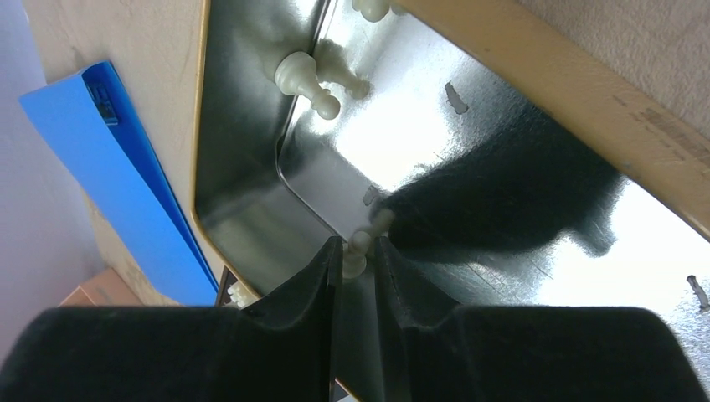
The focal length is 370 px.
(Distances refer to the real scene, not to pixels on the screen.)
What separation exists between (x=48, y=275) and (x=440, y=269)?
1.956 ft

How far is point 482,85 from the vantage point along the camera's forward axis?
10.1 cm

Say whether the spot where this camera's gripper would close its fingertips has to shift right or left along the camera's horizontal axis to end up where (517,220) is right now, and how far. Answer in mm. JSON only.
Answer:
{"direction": "right", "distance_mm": 50}

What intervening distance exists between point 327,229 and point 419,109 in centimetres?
7.7

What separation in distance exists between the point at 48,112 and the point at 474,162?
1.075 feet

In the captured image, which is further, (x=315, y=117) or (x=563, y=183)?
(x=315, y=117)

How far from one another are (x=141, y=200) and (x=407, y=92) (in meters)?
0.246

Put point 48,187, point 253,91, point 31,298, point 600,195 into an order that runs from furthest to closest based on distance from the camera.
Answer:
point 31,298, point 48,187, point 253,91, point 600,195

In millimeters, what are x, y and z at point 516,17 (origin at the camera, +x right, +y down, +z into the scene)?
(34, -42, 79)

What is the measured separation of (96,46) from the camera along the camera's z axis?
0.745 feet

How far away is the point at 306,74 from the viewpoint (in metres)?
0.122

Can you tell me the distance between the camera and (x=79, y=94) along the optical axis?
0.745ft

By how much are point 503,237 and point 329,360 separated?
6.8 cm

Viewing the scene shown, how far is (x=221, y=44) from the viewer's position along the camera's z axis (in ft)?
0.308

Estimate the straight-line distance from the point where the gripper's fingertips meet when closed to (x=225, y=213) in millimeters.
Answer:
56

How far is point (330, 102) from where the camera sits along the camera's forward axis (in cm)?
12.2

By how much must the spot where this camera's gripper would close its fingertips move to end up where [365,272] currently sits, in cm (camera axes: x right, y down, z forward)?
(0.3, 1.3, 0.7)

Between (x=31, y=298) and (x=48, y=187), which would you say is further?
(x=31, y=298)

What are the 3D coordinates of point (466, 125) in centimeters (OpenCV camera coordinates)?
(3.2, -2.5, 10.9)

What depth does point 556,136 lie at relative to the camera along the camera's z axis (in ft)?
0.315

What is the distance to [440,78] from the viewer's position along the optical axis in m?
0.107

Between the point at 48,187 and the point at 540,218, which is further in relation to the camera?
the point at 48,187

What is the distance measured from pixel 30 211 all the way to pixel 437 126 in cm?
51.0

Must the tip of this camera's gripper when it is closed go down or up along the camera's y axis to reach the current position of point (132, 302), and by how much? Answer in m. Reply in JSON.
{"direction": "down", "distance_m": 0.118}

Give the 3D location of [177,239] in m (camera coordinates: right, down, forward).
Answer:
(-0.143, 0.026, 0.281)

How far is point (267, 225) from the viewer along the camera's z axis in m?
0.158

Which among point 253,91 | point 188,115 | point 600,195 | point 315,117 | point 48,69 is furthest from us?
point 48,69
